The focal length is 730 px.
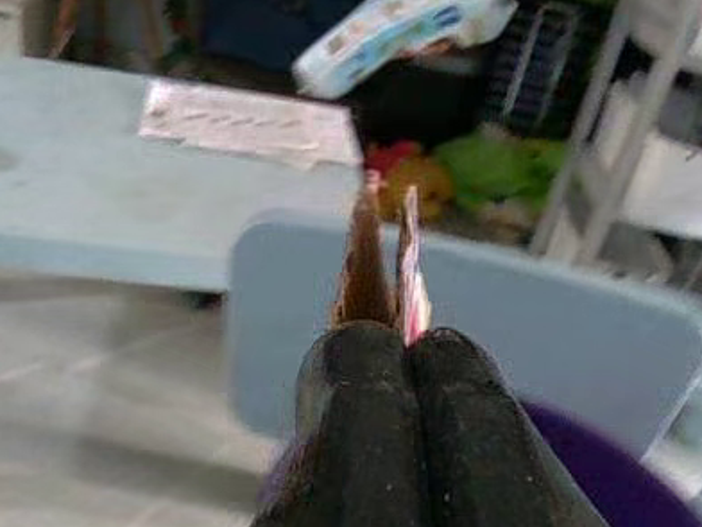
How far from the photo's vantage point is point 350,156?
104.4cm

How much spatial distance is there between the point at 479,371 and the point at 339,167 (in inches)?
37.33

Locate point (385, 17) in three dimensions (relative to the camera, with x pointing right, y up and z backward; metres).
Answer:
(0.062, 0.444, -1.336)

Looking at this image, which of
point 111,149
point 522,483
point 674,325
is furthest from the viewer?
point 111,149

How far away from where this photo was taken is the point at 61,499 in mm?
1014

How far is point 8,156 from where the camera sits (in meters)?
0.876

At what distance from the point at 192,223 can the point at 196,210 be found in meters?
0.028

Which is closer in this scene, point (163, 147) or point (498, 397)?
point (498, 397)

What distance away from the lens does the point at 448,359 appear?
8.1 centimetres

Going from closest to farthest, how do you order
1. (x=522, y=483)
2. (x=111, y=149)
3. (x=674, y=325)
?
1. (x=522, y=483)
2. (x=674, y=325)
3. (x=111, y=149)

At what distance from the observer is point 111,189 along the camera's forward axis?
0.860m

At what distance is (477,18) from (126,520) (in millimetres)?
1032

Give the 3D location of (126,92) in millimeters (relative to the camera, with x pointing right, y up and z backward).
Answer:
(-334, 253, -1091)

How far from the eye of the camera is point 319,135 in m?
1.087

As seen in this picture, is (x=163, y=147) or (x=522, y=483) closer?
(x=522, y=483)

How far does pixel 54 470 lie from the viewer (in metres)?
1.051

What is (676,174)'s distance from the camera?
126.7cm

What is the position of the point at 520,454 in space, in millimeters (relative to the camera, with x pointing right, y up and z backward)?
(15, -17, -65)

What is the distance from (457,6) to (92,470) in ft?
3.258

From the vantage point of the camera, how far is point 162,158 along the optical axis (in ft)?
3.073

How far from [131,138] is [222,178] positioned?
0.146 m

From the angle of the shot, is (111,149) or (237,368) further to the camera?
(111,149)

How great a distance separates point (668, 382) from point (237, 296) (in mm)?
342
